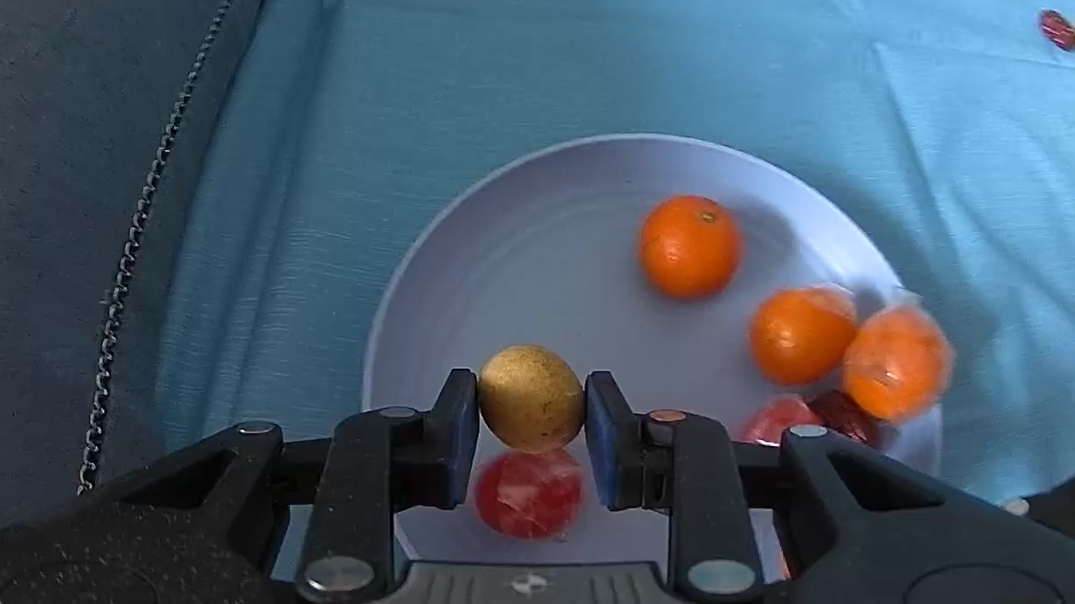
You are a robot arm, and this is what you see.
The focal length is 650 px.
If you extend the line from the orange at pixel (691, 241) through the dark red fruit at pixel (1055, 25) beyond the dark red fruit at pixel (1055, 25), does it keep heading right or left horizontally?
Right

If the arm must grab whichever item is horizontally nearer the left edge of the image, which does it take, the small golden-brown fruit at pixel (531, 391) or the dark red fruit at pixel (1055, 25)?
The small golden-brown fruit

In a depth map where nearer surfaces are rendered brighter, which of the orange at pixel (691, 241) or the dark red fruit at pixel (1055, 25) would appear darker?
The dark red fruit

